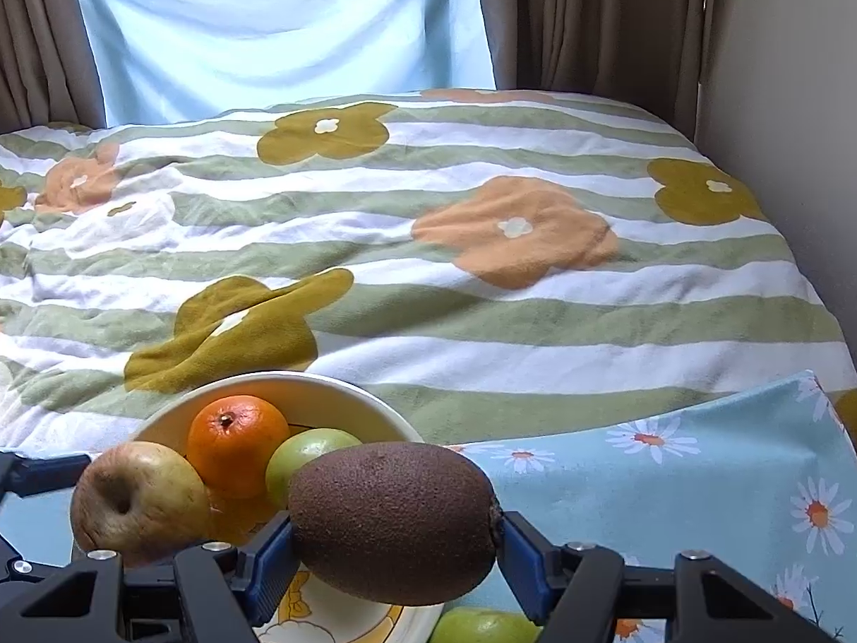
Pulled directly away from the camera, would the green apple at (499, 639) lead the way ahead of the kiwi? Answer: Yes.
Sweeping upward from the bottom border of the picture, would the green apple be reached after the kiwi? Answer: No.
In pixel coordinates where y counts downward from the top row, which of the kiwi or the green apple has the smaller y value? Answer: The kiwi.
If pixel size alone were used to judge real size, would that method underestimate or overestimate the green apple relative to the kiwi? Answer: Underestimate.
